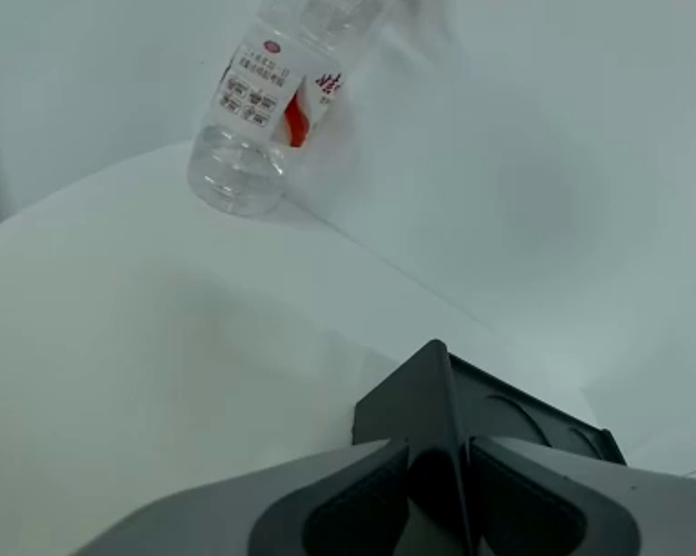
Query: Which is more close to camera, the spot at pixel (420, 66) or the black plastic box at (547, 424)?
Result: Of the spot at pixel (420, 66) and the black plastic box at (547, 424), the lower depth value goes to the black plastic box at (547, 424).
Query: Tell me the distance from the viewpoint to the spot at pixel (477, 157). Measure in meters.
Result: Seen from the camera, the spot at pixel (477, 157) lies at a depth of 0.252 meters.
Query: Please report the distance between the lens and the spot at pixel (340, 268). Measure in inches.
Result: The camera sees the spot at pixel (340, 268) at a depth of 11.0 inches.
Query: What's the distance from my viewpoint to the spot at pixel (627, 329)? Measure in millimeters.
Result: The distance between the lens and the spot at pixel (627, 329) is 316 millimeters.
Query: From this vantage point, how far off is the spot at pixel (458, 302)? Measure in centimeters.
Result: In camera coordinates, the spot at pixel (458, 302) has a depth of 34.9 centimeters.
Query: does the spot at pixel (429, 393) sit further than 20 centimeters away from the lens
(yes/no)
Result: No
